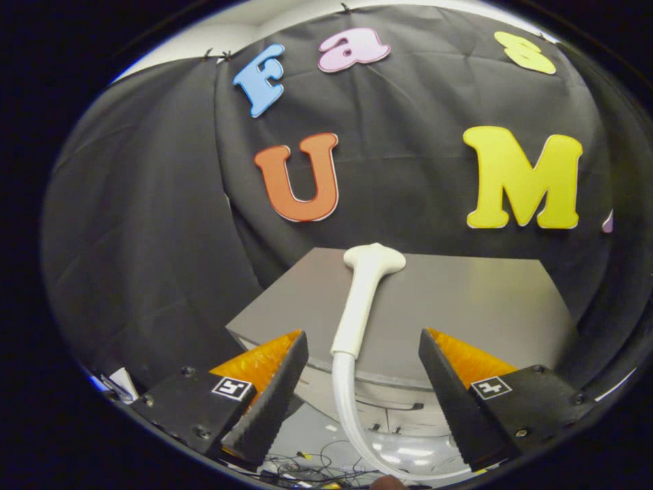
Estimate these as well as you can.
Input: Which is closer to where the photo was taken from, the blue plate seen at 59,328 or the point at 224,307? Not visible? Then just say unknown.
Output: unknown
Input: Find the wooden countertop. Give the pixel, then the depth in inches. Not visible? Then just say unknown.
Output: unknown
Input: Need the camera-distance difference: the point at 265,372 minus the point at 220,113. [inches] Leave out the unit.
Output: -17.8
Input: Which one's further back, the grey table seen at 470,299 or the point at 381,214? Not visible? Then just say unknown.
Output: point at 381,214
